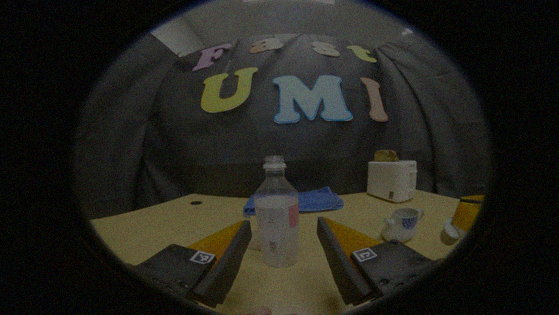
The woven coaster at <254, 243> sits 26 cm from the camera.
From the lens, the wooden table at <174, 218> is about 35 cm away.
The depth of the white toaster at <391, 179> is 41 cm.
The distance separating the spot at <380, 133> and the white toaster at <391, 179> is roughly 36 cm.
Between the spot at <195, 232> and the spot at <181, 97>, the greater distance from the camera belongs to the spot at <181, 97>.
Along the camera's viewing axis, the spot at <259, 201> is 18 cm out.
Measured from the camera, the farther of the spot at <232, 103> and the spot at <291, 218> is the spot at <232, 103>.
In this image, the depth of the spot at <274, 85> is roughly 64 cm.
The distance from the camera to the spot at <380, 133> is 62 cm.
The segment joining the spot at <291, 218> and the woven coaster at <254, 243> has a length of 17 cm.
